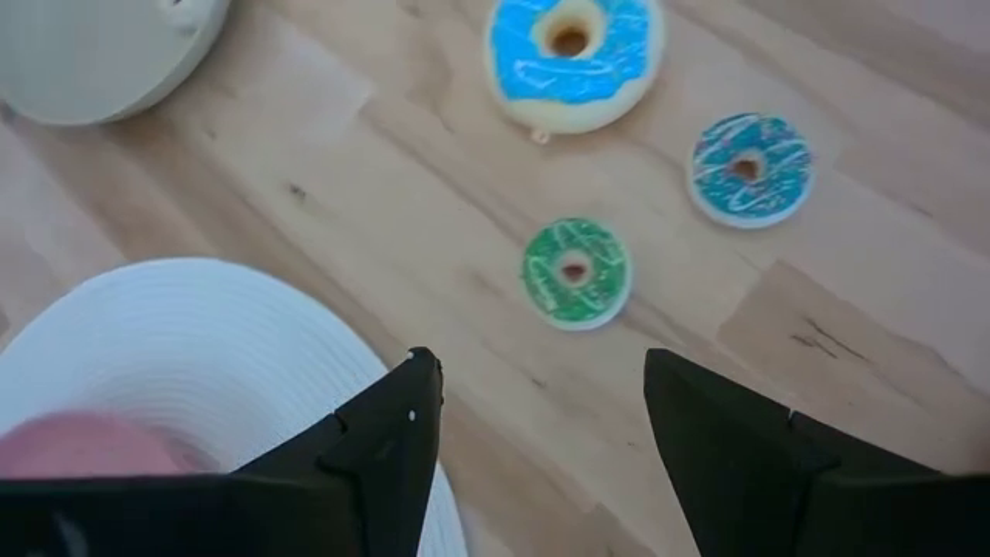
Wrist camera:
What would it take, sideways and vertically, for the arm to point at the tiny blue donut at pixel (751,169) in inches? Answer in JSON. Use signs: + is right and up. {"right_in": 3.7, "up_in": 1.1}
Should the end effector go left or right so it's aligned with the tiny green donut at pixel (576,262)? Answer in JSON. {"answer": "right"}
